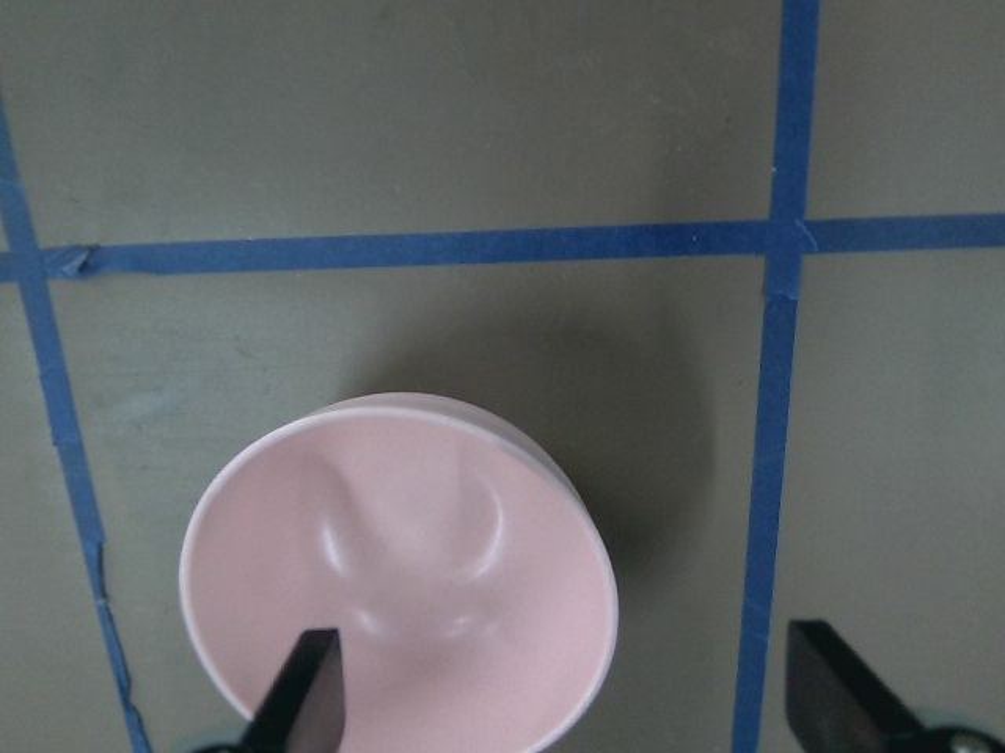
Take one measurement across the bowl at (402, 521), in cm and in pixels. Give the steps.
Physical size ≈ 11.6 cm
Edge pixels: (179, 573), (611, 573)
Apparent size = 611 − 179 = 432 px
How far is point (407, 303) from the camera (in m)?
0.223
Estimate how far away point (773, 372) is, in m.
0.222
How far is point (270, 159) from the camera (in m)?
0.213
